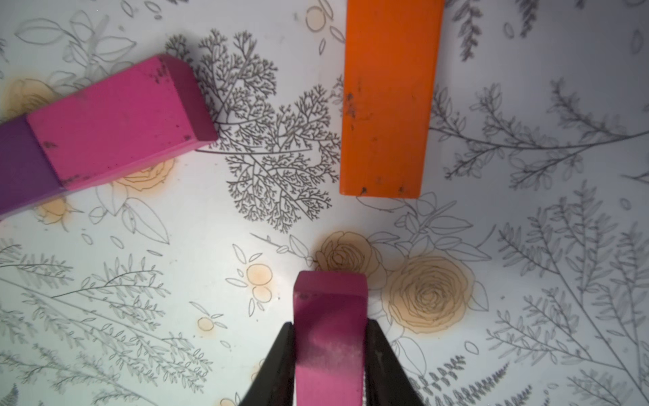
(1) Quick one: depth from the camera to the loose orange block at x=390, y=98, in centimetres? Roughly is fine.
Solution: Depth: 7 cm.
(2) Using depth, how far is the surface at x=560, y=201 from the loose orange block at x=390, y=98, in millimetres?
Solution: 82 mm
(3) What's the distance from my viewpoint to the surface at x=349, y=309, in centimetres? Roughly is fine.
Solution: 8 cm, roughly.
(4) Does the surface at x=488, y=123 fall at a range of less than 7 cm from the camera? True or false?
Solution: False
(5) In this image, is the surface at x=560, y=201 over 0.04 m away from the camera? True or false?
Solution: True
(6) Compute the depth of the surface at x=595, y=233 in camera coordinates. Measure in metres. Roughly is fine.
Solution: It's roughly 0.09 m from the lens.
